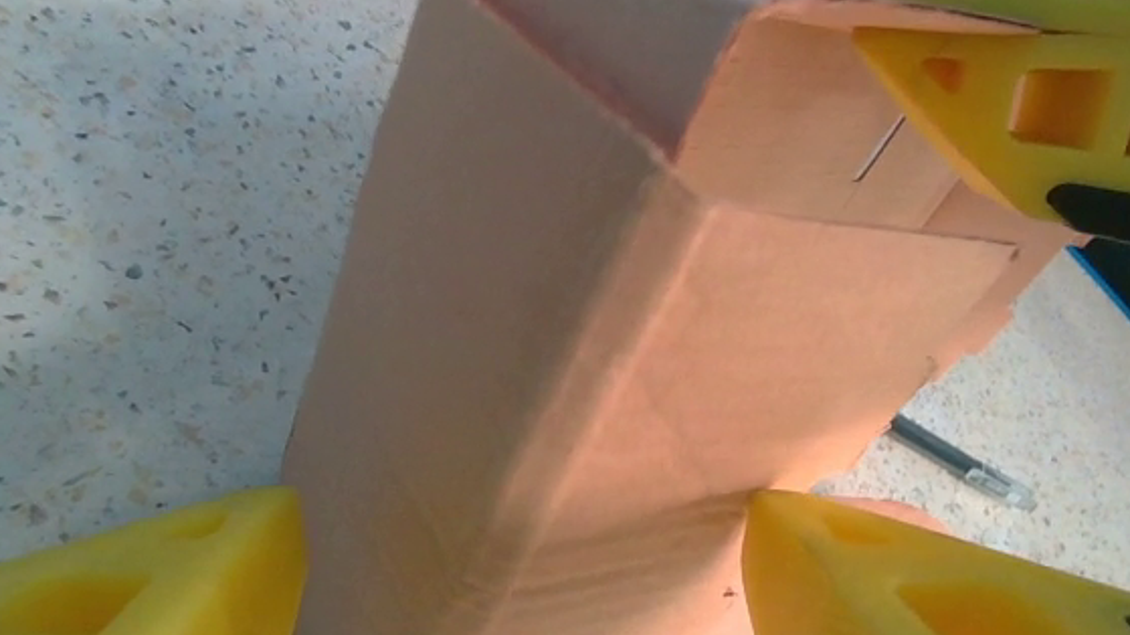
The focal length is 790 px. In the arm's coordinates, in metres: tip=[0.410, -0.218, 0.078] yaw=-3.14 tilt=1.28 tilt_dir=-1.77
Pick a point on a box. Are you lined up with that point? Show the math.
Box: at (550, 365)
Where the gripper would land if lowered vertically: (522, 530)
Error right in the picture ≈ -0.017 m (as if seen from straight overhead; perspective puts the point's pixel right of the landing spot)
Error up in the picture ≈ 0.001 m
Picture right, in the arm's axes = (cos(yaw), sin(yaw)) = (cos(-3.14), sin(-3.14)) = (-1.000, -0.002)
Picture up, in the arm's axes = (-sin(yaw), cos(yaw)) = (0.002, -1.000)
Move = error right · picture right + error up · picture up = -0.017 · (-1.000, -0.002) + 0.001 · (0.002, -1.000) = (0.017, -0.001) m
New position = tip + move = (0.410, -0.218) + (0.017, -0.001) = (0.427, -0.219) m
Length of the move = √(0.017² + (-0.001)²) = 0.017 m
Lined up (within 0.02 m)? 0.017 < 0.02, so yes
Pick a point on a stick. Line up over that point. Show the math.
Stick: at (955, 458)
Where the gripper would land if lowered vertically: (522, 530)
Error right in the picture ≈ 0.237 m
Error up in the picture ≈ 0.107 m
Picture right, in the arm's axes = (cos(yaw), sin(yaw)) = (cos(-3.14), sin(-3.14)) = (-1.000, -0.002)
Picture up, in the arm's axes = (-sin(yaw), cos(yaw)) = (0.002, -1.000)
Move = error right · picture right + error up · picture up = 0.237 · (-1.000, -0.002) + 0.107 · (0.002, -1.000) = (-0.237, -0.107) m
New position = tip + move = (0.410, -0.218) + (-0.237, -0.107) = (0.173, -0.325) m
Length of the move = √((-0.237)² + (-0.107)²) = 0.260 m
Lined up before the move (within 0.02 m)? 0.260 ≥ 0.02, so no
